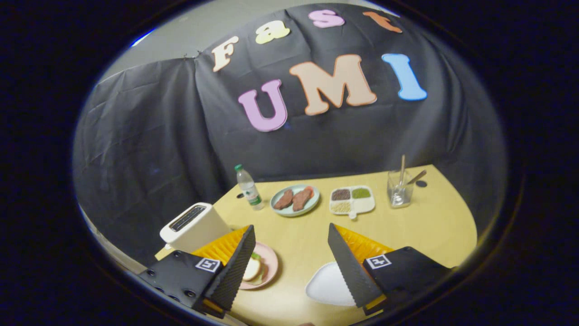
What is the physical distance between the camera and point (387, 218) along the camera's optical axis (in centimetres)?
36.3

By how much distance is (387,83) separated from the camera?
15.87 inches

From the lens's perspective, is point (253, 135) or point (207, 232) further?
point (253, 135)

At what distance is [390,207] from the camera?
40.0 centimetres

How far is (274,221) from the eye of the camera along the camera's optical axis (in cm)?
51.3

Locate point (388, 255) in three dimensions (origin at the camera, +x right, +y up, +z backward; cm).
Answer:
(6.3, -6.5, -6.5)

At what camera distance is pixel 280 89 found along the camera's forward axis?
60.9 cm

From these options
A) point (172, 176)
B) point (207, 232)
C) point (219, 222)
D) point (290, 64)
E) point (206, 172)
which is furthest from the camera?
point (206, 172)

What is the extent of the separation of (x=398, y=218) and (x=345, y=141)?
1.412 feet

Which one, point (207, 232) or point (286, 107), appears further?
point (286, 107)

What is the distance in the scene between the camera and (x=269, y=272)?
0.277m

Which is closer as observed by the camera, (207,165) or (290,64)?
(290,64)

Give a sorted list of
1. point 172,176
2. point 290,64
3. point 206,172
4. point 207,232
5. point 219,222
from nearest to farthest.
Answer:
1. point 207,232
2. point 219,222
3. point 290,64
4. point 172,176
5. point 206,172

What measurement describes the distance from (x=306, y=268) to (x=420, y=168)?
2.257 feet

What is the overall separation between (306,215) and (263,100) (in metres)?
0.654

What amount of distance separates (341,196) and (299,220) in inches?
7.27

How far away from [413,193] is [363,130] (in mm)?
359

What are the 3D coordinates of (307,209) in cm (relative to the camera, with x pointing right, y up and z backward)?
(5.1, -16.4, -50.2)

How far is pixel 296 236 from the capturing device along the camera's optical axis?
0.415 m

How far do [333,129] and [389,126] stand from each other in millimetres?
252

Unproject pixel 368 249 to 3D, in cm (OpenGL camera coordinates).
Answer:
(5.8, -7.1, -8.6)

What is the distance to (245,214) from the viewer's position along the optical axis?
595 mm

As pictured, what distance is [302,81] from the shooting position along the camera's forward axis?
54.9 centimetres
